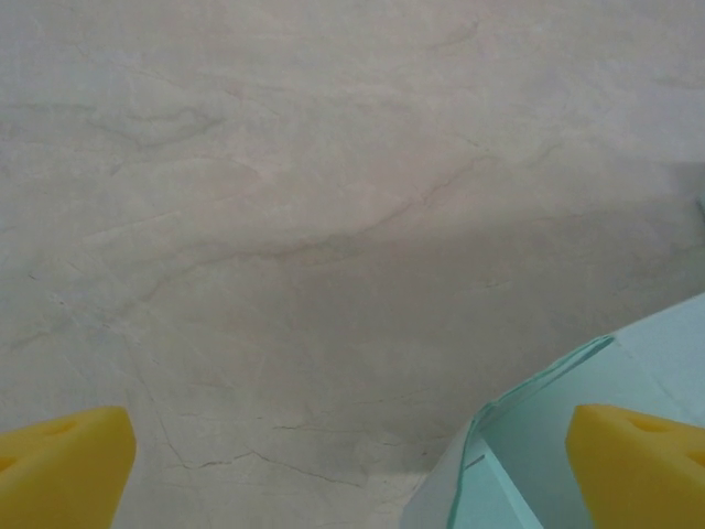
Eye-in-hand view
From where the camera is, is pixel (242,108) the more distant one compared to pixel (658,303)? Yes
Depth to pixel (491,277), please. Tell me briefly. Somewhere near 0.279 meters.
What's the range from the camera to pixel (315,346)? Tell me briefly. Close to 0.255 meters.
